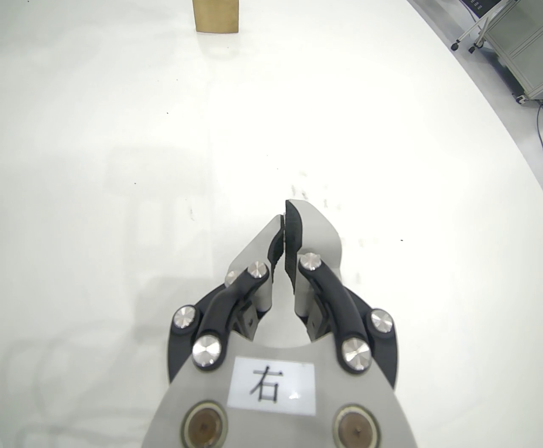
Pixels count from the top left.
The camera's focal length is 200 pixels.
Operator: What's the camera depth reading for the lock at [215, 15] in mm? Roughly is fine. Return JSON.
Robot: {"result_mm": 189}
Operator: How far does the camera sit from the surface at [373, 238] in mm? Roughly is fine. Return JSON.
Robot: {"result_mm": 161}
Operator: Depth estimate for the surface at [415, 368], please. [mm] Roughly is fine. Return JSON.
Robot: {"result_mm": 135}
